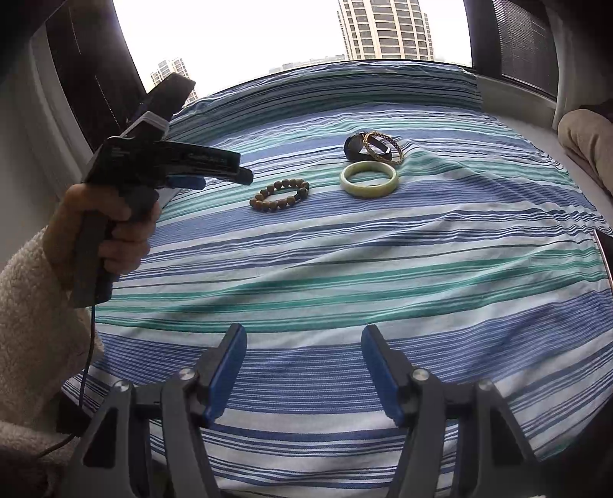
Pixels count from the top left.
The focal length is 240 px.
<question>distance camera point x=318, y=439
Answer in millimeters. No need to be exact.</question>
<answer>124</answer>
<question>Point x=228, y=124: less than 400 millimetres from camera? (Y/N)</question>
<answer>N</answer>
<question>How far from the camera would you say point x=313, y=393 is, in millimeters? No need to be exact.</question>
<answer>147</answer>
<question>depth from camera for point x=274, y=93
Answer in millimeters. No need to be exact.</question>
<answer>535</answer>
